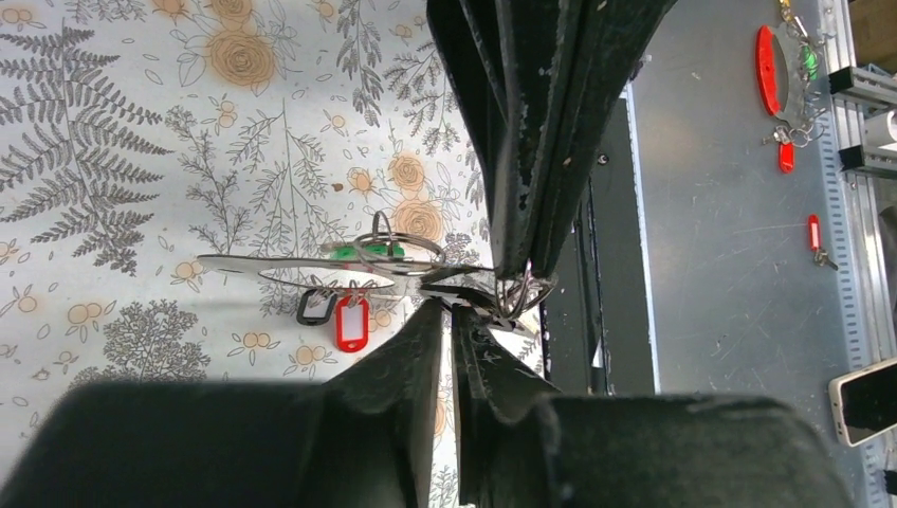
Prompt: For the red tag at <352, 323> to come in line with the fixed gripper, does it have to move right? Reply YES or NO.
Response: YES.

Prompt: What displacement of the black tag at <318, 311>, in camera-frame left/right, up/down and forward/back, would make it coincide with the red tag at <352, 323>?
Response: 21 millimetres to the right, 10 millimetres down and 11 millimetres forward.

